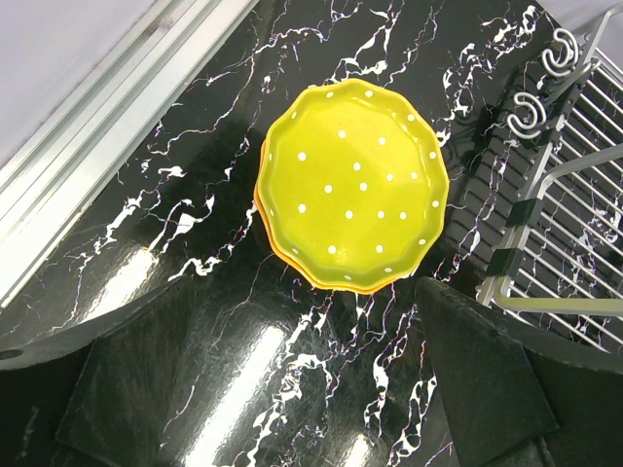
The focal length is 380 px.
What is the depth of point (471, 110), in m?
0.455
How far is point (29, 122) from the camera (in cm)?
34.0
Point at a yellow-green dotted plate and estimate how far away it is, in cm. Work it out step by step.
Position in the image: (350, 185)
Edges: (336, 290), (368, 82)
Size in the image = sqrt((368 - 336)**2 + (290 - 82)**2) = 210 px
Actual size ~ 19.8 cm
Depth = focal length * actual size / size in the image = 380 * 19.8 / 210 = 35.8 cm
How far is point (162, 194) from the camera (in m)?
0.339
